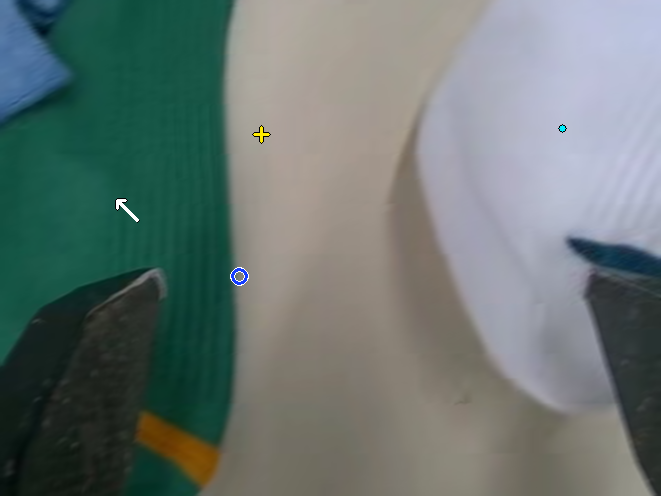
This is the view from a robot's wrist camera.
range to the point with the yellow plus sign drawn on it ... 15.9 centimeters
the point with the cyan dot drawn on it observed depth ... 13.5 centimeters
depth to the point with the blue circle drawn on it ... 14.4 centimeters
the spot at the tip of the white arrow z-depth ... 14.8 centimeters
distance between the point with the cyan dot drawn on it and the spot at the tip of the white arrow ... 10.4 centimeters
